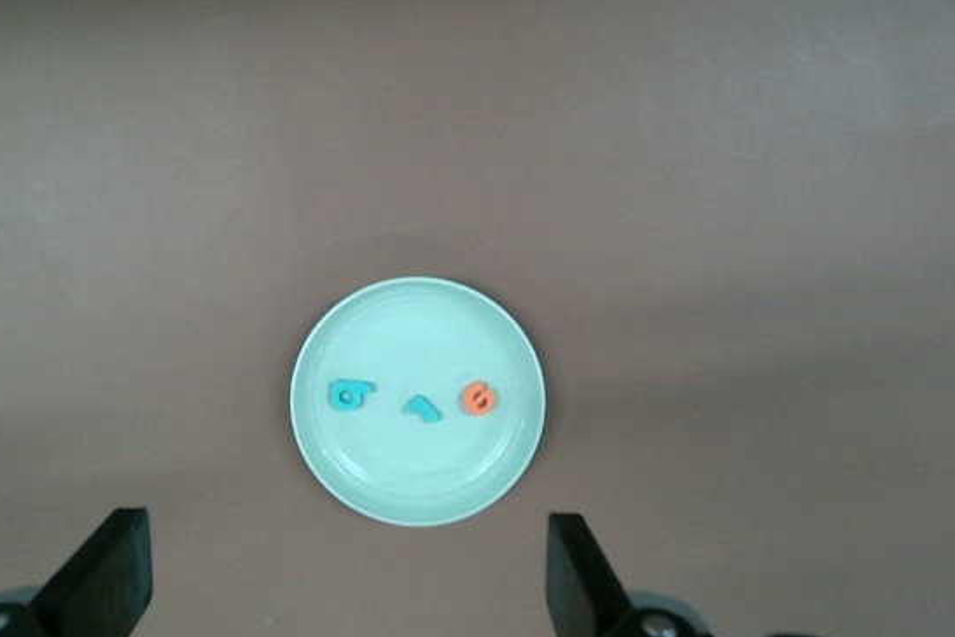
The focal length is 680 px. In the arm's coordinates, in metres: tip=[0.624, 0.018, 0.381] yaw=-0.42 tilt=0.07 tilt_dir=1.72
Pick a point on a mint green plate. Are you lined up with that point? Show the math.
Mint green plate: pixel (417, 338)
Going straight down, the gripper lands at: (401, 329)
Offset right in the picture ≈ 0.013 m
Offset up in the picture ≈ -0.007 m
Picture right, in the arm's axes = (cos(yaw), sin(yaw)) = (cos(-0.42), sin(-0.42)) = (0.913, -0.408)
Picture up, in the arm's axes = (-sin(yaw), cos(yaw)) = (0.408, 0.913)
Move = offset right × picture right + offset up × picture up = 0.013 × (0.913, -0.408) + (-0.007) × (0.408, 0.913) = (0.009, -0.012) m
Goal = tip + move = (0.624, 0.018) + (0.009, -0.012) = (0.633, 0.006) m
Distance to move = √(0.009² + (-0.012)²) = 0.015 m
Lined up (within 0.02 m)? 0.015 < 0.02, so yes
